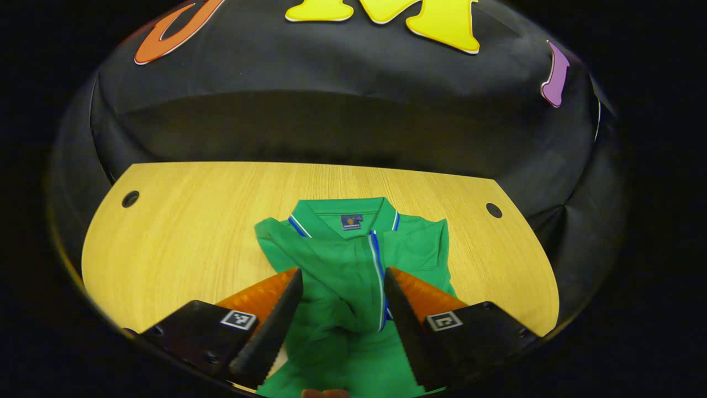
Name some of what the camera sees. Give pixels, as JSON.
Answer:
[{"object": "green shirt", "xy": [353, 260]}]

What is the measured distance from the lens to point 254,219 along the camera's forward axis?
0.827ft

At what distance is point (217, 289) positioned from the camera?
154 mm

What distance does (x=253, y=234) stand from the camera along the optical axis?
0.234 metres
